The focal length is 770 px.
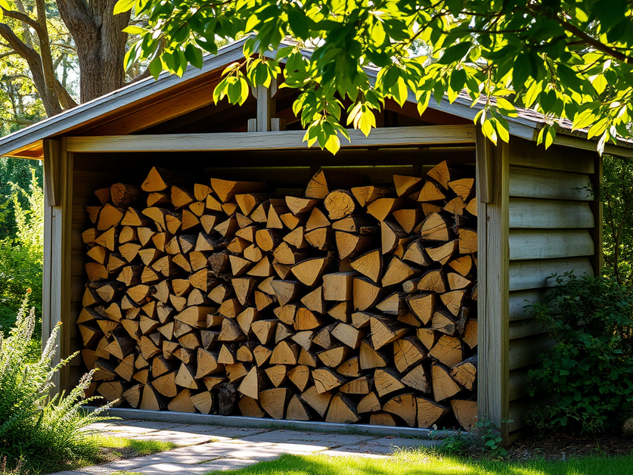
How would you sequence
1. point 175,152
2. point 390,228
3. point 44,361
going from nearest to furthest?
point 44,361 < point 390,228 < point 175,152

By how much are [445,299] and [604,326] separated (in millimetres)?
1154

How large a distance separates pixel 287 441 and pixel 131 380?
173cm

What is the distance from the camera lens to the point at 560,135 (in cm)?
500

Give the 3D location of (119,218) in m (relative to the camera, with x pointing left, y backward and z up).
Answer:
(1.60, -6.23, 0.16)

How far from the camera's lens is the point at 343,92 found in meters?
2.36

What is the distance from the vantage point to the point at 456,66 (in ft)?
9.71

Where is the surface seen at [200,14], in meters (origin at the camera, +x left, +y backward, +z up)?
(0.40, -2.61, 0.76)

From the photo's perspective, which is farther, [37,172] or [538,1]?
[37,172]

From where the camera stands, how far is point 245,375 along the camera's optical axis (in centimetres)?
583

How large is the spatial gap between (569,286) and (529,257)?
353mm

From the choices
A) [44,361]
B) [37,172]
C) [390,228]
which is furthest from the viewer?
[37,172]

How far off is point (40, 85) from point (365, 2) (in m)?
9.56

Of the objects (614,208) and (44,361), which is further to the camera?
(614,208)

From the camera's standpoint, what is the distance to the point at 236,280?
584cm

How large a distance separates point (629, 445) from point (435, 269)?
1611mm

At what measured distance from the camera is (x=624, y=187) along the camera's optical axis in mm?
6749

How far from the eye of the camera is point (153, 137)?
5653mm

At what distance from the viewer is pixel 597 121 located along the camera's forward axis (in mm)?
3022

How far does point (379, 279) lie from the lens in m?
5.39

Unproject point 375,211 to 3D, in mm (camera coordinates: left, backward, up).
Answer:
(-416, -5467, 184)

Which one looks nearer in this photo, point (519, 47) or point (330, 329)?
point (519, 47)

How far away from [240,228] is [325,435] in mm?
1690
